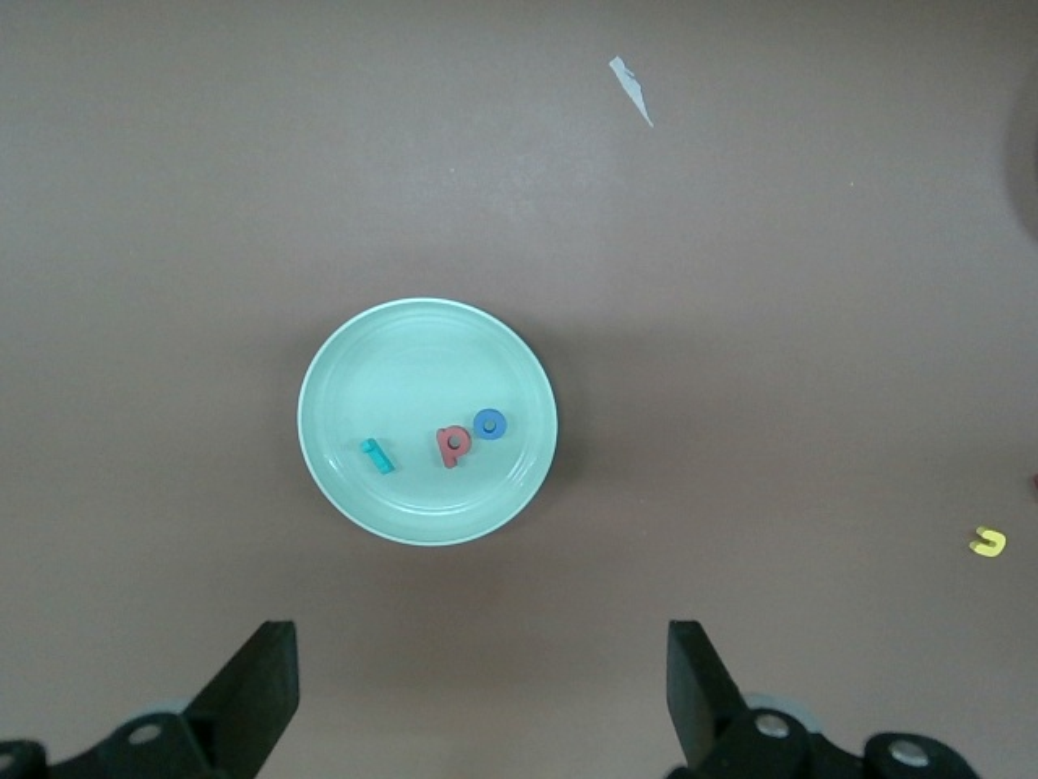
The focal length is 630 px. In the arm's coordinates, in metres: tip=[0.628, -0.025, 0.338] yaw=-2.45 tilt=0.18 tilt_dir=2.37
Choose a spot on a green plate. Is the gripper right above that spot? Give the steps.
Green plate: at (412, 365)
Spot straight below the gripper: (501, 363)
Error right in the picture ≈ -0.069 m
Error up in the picture ≈ -0.001 m
Picture right, in the arm's axes = (cos(yaw), sin(yaw)) = (cos(-2.45), sin(-2.45)) = (-0.770, -0.638)
Picture up, in the arm's axes = (-sin(yaw), cos(yaw)) = (0.638, -0.770)
Move = error right × picture right + error up × picture up = -0.069 × (-0.770, -0.638) + (-0.001) × (0.638, -0.770) = (0.052, 0.045) m
Goal = tip + move = (0.628, -0.025) + (0.052, 0.045) = (0.680, 0.020) m
Length of the move = √(0.052² + 0.045²) = 0.069 m
Lined up (within 0.02 m)? 0.069 ≥ 0.02, so no
